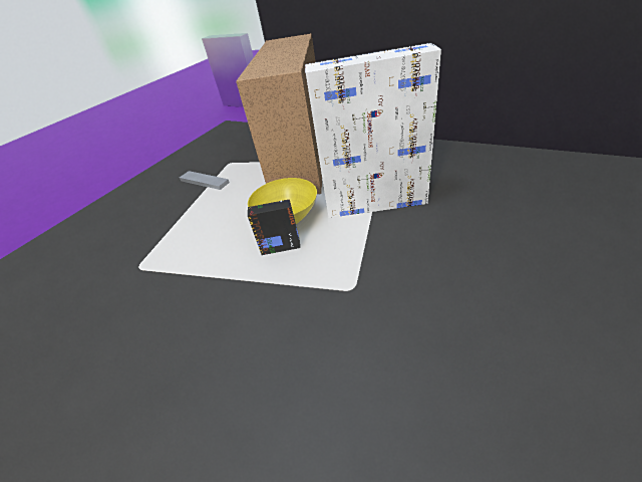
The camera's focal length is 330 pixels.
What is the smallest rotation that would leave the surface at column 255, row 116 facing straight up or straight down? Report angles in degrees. 90
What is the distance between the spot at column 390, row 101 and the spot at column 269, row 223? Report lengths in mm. 189
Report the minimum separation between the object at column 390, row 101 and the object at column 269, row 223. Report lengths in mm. 55
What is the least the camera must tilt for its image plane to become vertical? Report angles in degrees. 41
